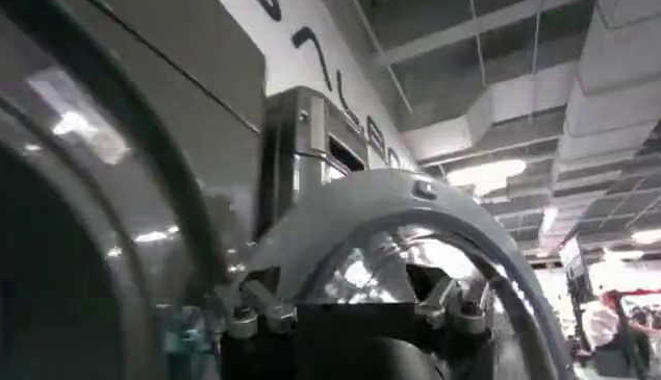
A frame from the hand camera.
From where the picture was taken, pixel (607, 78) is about 4.55 m away.
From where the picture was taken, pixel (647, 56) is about 4.18 m away.
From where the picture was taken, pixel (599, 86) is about 4.71 m away.
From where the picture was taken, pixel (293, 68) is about 2.49 m away.
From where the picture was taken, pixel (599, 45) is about 4.02 m away.
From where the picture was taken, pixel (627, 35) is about 3.88 m away.
